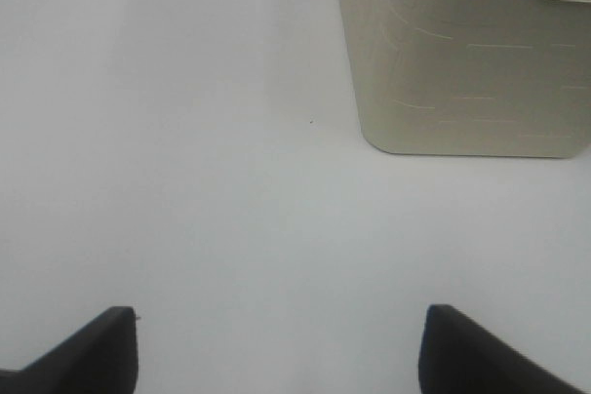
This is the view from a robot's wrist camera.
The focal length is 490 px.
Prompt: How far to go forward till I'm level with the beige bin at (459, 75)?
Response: 10.5 in or so.

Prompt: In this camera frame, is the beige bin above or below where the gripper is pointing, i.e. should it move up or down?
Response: Camera frame says up.

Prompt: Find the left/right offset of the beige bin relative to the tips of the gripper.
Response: Something like 5.4 in right.

